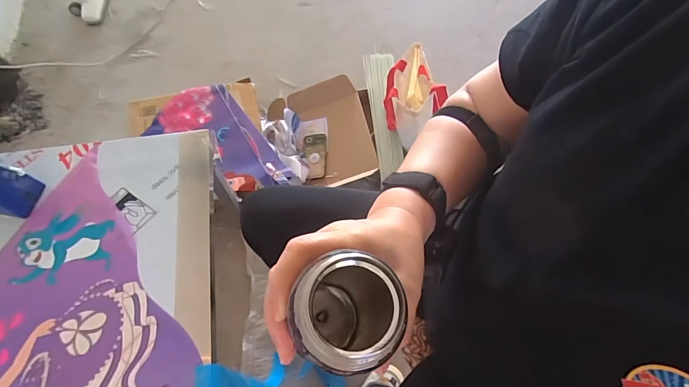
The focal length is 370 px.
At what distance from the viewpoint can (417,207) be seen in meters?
0.308

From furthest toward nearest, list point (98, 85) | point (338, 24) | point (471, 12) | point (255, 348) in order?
point (471, 12) > point (338, 24) > point (98, 85) > point (255, 348)

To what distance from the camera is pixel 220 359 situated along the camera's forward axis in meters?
0.957

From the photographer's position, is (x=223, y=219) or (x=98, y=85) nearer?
(x=223, y=219)

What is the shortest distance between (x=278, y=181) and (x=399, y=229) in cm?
82.2

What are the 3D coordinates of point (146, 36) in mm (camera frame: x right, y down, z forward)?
(-749, -593, 1402)

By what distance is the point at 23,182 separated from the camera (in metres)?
0.635

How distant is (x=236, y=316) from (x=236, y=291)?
0.214 feet

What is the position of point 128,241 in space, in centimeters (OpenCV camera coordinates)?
(-37.6, 8.4, 64.6)

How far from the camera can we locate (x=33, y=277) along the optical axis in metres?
0.610

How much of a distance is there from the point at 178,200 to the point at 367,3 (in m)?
1.229

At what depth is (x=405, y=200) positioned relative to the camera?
315 millimetres

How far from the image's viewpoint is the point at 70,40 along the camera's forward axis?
4.494ft

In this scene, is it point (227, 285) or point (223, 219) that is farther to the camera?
point (223, 219)

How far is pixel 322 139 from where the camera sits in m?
1.215

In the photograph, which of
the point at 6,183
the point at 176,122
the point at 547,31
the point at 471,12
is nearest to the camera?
the point at 547,31

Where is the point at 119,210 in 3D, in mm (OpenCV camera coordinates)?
(-405, 30, 669)

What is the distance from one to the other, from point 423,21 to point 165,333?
1543mm

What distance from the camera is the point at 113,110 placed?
4.291ft

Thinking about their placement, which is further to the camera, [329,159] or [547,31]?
[329,159]

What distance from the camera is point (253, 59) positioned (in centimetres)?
142.4

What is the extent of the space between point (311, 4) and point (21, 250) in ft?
4.287

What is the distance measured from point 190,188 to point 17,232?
29.0 centimetres
